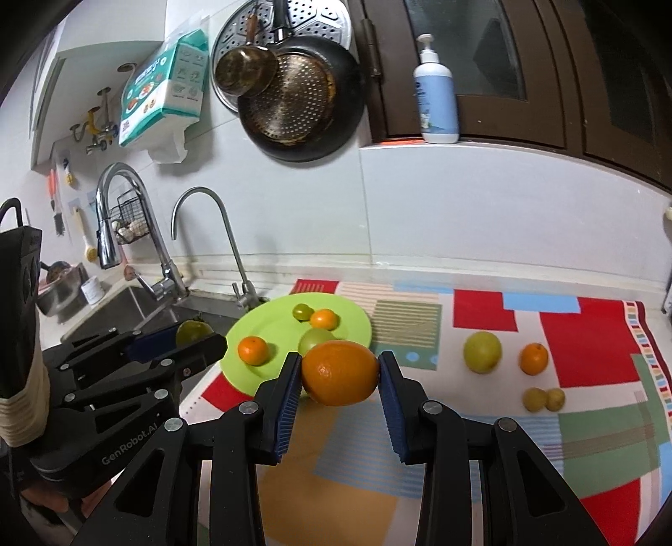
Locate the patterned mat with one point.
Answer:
(588, 336)

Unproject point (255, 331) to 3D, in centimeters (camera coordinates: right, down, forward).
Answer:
(-13.4, 6.7, 39.4)

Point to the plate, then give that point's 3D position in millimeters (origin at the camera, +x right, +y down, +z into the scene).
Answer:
[357, 319], at (26, 45, 373)

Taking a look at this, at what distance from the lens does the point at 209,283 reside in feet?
2.007

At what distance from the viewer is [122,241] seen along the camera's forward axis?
570 mm

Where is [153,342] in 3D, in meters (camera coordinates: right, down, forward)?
(-0.125, 0.036, 0.139)

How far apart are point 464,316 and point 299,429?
0.283 meters

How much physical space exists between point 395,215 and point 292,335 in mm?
250

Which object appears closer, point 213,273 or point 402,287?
point 402,287

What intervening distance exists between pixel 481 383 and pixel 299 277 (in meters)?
0.385

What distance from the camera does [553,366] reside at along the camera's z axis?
0.243 meters

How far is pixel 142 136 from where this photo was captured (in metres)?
0.341

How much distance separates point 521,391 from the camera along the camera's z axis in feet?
0.763

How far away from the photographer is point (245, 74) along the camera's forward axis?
257 mm

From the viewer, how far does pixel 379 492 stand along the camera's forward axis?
6.98 inches

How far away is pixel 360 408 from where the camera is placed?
0.865ft

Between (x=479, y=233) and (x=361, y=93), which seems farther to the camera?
(x=479, y=233)

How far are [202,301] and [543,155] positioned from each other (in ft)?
2.440

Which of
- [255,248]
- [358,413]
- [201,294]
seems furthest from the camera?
[201,294]

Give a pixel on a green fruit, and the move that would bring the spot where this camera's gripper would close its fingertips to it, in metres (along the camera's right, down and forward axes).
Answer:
(482, 352), offset (0.161, 0.035, 0.127)
